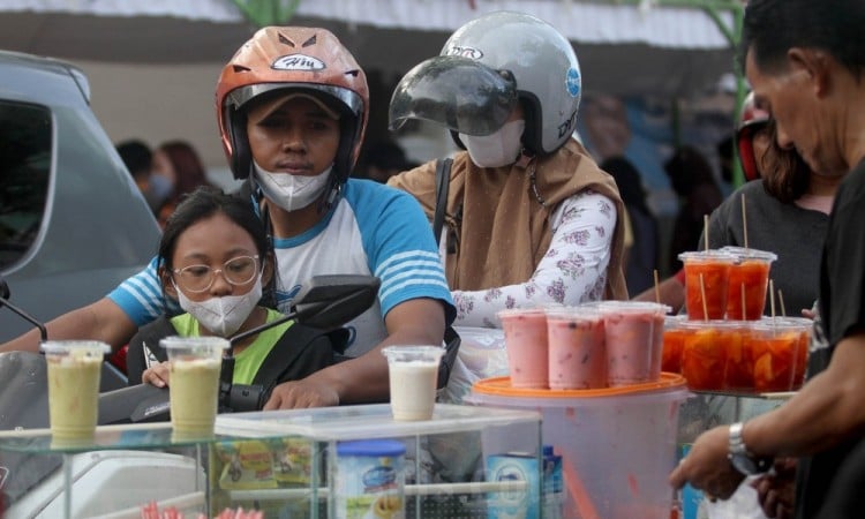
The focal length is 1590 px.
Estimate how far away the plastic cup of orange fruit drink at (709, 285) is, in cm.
397.1
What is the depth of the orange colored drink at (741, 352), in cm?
385.9
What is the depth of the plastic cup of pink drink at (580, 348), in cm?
350.2
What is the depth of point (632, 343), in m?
3.539
